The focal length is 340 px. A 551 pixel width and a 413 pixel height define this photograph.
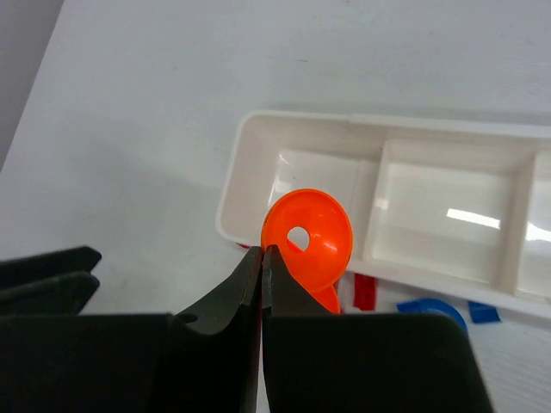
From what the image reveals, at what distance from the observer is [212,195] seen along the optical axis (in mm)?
326

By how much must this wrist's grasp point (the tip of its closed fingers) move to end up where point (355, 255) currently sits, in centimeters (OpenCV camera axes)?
(6.6, 1.6, 11.4)

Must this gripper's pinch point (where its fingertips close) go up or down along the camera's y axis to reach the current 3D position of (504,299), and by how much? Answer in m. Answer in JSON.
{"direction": "down", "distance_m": 0.027}

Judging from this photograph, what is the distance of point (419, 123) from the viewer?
20.4cm

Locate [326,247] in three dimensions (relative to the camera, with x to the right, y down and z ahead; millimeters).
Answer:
(24, 19, 165)

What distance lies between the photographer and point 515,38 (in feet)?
0.811

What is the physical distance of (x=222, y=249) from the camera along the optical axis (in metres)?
0.312

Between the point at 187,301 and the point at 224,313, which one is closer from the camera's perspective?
the point at 224,313

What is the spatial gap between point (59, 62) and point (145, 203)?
269 millimetres

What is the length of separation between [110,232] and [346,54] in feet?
0.986

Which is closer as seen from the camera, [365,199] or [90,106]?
[365,199]

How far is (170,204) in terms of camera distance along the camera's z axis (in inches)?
13.55

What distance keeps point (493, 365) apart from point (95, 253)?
0.267 m

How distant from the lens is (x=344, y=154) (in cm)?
27.6

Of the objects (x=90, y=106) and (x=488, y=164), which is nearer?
(x=488, y=164)

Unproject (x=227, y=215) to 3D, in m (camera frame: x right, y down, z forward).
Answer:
(-0.037, 0.005, 0.254)

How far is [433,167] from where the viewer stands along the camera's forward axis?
0.250 meters

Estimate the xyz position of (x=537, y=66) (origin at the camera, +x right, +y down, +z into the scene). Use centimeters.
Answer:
(18.5, -10.1, 23.9)

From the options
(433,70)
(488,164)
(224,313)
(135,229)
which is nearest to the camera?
(224,313)

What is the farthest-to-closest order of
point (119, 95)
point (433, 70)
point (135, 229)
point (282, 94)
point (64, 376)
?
point (119, 95), point (135, 229), point (282, 94), point (433, 70), point (64, 376)

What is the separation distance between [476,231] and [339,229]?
0.420 ft

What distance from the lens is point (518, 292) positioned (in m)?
0.218

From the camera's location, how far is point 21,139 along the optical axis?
464 mm

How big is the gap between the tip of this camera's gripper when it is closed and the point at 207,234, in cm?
18.2

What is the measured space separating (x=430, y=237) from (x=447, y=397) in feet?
0.776

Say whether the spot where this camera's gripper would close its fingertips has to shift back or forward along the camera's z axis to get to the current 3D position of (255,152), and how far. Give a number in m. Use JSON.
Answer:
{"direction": "forward", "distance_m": 0.123}

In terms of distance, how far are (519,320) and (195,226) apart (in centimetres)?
26.7
